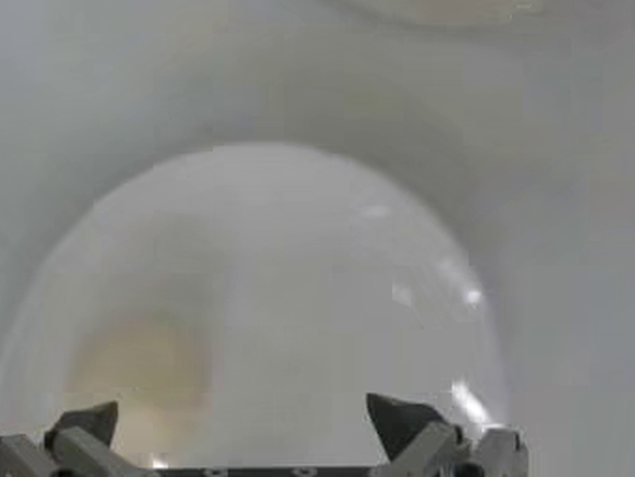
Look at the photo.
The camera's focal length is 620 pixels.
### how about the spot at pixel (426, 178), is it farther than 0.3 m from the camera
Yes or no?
Yes.

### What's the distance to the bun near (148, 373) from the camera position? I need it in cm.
Somewhere near 34.9 cm.

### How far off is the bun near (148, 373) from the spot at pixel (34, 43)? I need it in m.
Approximately 0.201 m.

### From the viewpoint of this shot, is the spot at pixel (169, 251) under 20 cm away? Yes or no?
No.

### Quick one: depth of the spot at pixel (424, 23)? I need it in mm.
Looks like 416 mm.

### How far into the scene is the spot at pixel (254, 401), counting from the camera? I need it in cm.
Maybe 37.4 cm.

